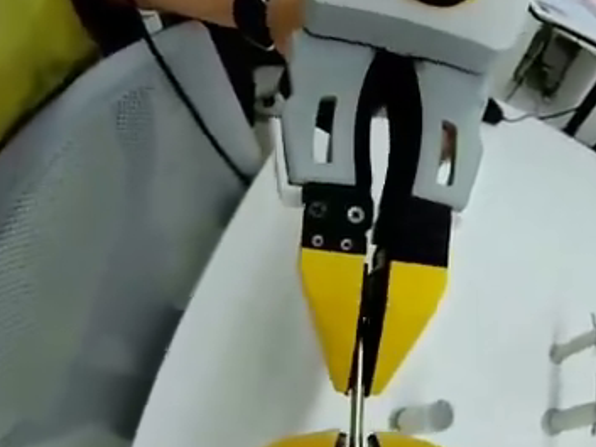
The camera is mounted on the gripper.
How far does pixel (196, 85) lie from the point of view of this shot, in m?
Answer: 0.282
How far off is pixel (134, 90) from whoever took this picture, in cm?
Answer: 23.9
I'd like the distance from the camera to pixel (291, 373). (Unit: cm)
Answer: 24.3
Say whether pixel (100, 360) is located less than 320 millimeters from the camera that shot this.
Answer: Yep.
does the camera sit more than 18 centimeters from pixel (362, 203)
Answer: Nope.
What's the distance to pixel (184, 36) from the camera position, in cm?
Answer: 26.1
